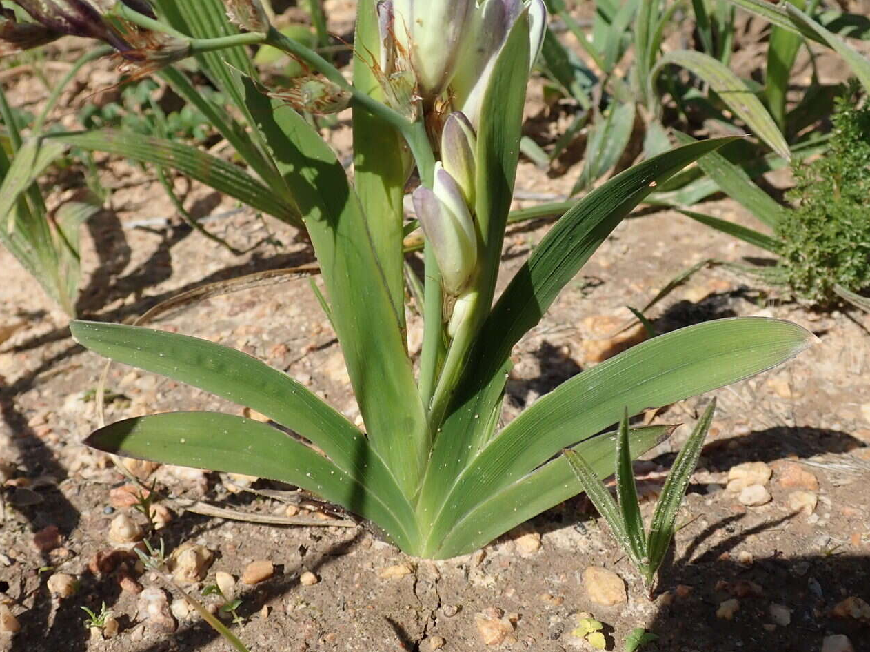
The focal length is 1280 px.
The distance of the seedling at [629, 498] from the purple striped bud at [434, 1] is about 11 cm.
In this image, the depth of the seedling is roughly 26 cm.
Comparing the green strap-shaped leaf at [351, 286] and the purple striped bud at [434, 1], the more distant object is the green strap-shaped leaf.
